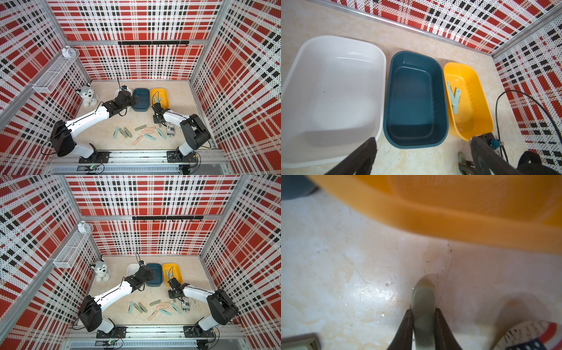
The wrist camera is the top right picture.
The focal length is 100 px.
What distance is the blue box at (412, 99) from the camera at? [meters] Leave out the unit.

0.316

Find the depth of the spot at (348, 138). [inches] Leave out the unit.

8.8

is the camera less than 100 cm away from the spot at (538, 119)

yes

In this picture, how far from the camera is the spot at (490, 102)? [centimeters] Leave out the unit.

46.2

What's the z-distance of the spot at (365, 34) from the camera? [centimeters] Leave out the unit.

34.0

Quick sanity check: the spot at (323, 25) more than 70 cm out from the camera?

no

